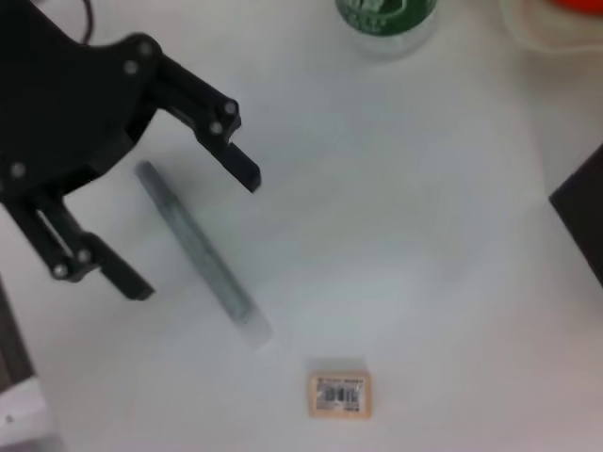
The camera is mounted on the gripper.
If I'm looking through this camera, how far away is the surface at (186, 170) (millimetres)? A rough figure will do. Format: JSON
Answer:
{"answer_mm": 351}
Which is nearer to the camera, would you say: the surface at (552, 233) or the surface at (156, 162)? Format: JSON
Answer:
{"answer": "surface at (552, 233)"}
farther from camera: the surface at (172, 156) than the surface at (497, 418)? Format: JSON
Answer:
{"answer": true}
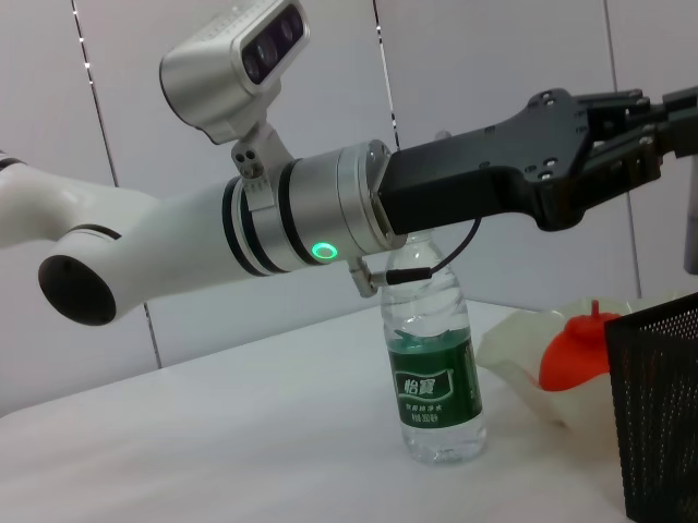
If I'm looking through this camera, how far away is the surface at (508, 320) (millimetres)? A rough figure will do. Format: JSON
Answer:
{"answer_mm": 568}
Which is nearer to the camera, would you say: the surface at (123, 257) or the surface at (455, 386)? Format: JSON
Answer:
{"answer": "surface at (123, 257)"}
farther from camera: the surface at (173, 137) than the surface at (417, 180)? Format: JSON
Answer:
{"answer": true}
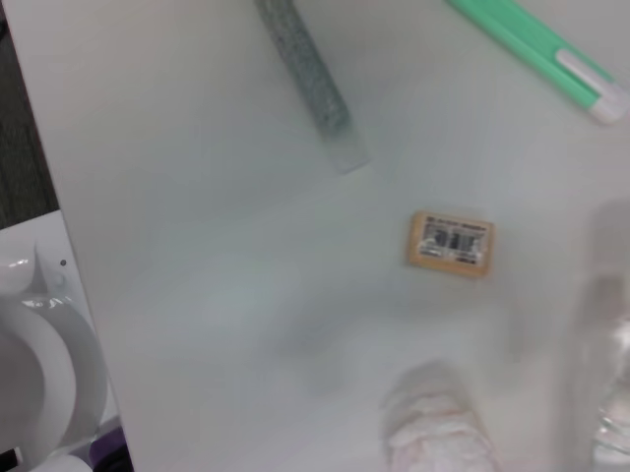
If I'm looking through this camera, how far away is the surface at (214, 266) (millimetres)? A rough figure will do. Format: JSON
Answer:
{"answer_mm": 252}
